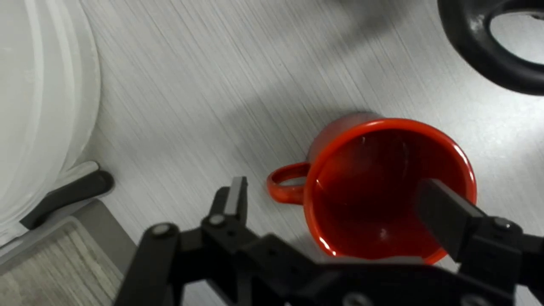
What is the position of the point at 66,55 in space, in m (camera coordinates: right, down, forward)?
(-0.123, -0.059, 0.188)

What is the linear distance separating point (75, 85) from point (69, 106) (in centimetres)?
1.4

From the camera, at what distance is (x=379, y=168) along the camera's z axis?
0.24m

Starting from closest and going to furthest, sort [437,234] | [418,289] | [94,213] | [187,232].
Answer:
[418,289]
[187,232]
[437,234]
[94,213]

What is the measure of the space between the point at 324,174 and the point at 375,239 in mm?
64

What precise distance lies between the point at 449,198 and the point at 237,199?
0.09 metres

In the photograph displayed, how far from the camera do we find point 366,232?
0.712 feet

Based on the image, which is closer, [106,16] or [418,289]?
[418,289]

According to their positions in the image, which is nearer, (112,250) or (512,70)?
(512,70)

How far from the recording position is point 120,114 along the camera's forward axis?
0.853 ft

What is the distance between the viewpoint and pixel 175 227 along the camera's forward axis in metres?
0.11

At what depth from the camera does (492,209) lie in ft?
0.80

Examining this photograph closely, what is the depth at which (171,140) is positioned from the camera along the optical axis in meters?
0.26

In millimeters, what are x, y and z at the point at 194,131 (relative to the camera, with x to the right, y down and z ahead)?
(-64, -19, 256)

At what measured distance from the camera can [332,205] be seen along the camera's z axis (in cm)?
24.7

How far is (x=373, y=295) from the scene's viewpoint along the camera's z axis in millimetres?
78

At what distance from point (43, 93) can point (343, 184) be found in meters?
0.21

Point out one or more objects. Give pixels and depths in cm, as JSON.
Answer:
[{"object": "red mug", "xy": [374, 187], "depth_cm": 24.8}]
